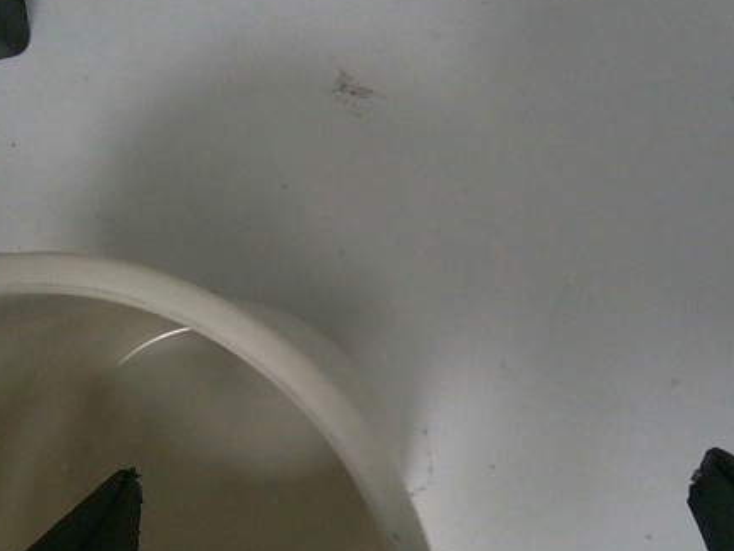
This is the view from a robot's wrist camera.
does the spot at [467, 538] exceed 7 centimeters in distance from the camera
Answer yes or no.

Yes

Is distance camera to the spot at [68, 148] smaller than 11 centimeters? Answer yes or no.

No

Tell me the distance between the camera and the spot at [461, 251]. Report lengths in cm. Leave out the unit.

16.5

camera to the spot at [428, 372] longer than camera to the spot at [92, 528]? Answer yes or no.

Yes

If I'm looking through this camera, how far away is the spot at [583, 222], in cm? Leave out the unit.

16.5

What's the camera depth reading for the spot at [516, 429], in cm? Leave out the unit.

16.2

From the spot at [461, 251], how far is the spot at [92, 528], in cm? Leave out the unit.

10.8

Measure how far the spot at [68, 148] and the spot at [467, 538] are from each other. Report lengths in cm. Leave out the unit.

13.8

